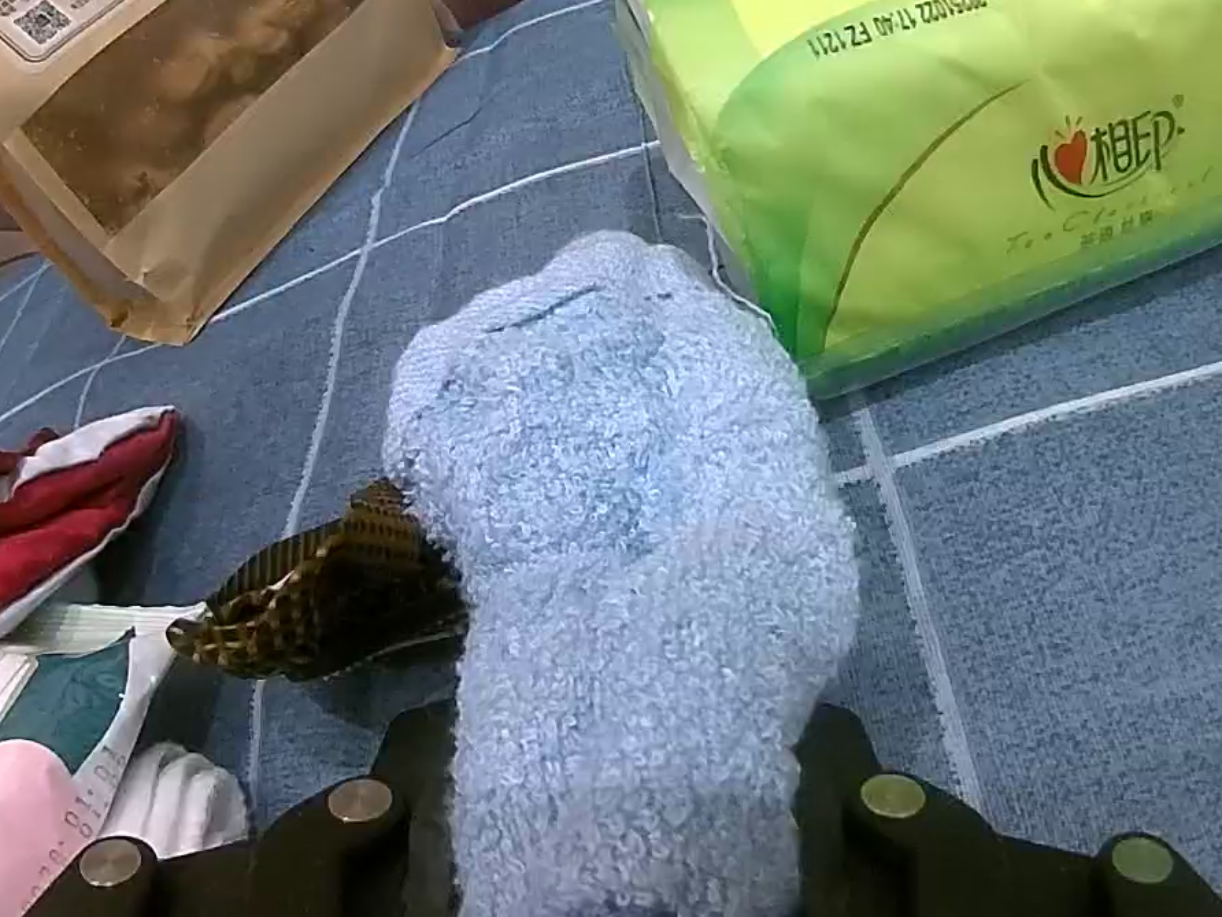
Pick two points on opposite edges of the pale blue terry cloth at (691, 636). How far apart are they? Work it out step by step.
Real size: about 4.7 cm
Edges: (456, 670), (860, 613)
Apparent size = sqrt((860 - 456)^2 + (670 - 613)^2) = 408 px
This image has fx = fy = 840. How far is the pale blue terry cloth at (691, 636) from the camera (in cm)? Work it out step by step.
Distance = focal length * real size / apparent size = 840 * 4.7 / 408 = 9.7 cm
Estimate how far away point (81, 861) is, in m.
0.062
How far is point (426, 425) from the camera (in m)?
0.114
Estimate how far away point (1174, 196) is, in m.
0.122
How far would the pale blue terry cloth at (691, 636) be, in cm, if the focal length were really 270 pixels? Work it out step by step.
Distance = focal length * real size / apparent size = 270 * 4.7 / 408 = 3.1 cm
